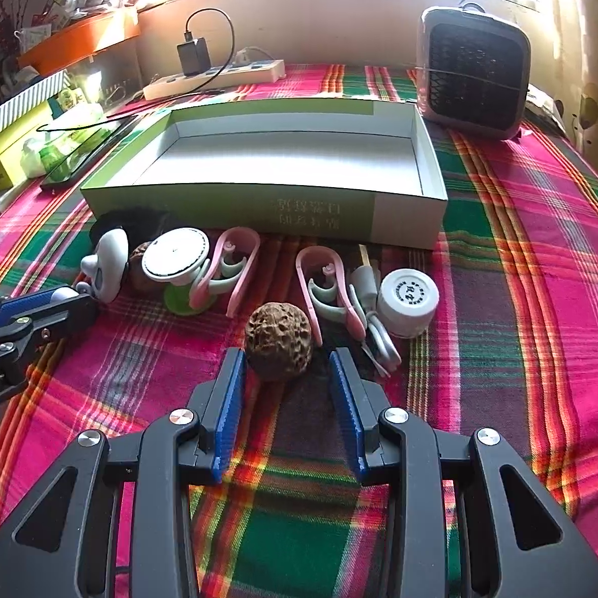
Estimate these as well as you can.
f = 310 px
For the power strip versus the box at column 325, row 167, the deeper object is the power strip.
